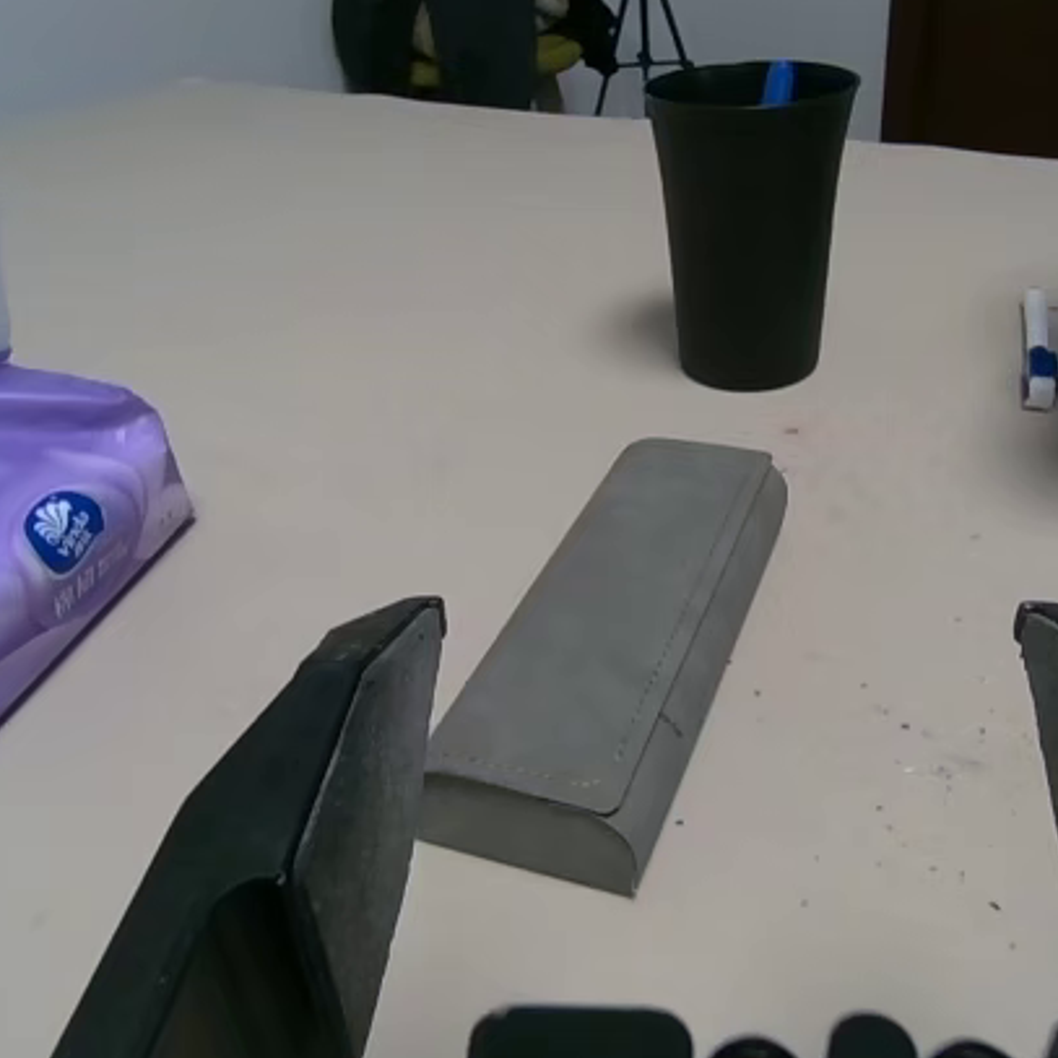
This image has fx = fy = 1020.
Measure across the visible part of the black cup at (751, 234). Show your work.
Physical size ≈ 13.1 cm
Edges: (751, 63), (751, 388)
Size in pixels = 388 - 63 = 325 px
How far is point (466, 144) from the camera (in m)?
0.797
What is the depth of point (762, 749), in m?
0.255
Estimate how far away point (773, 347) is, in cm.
40.4
